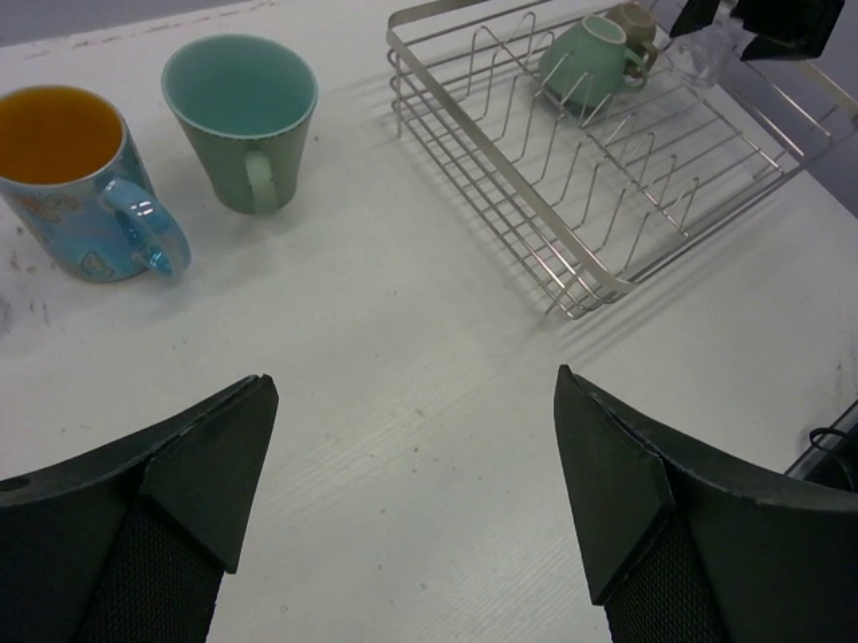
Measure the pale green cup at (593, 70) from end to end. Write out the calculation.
True span ≈ 7.8 cm
Endpoints: (567, 31), (609, 95)
Apparent span = √((609 − 567)² + (95 − 31)²) = 77 px
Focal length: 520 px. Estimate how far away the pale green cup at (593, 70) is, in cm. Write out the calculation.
Distance from the camera = focal length × true span / apparent span = 520 × 7.8 / 77 = 52.7 cm
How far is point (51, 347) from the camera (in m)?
0.369
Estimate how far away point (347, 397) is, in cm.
39.9
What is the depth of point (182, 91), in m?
0.380
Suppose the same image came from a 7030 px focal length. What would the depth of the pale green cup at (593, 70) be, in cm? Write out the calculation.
Distance from the camera = focal length × true span / apparent span = 7030 × 7.8 / 77 = 712.1 cm
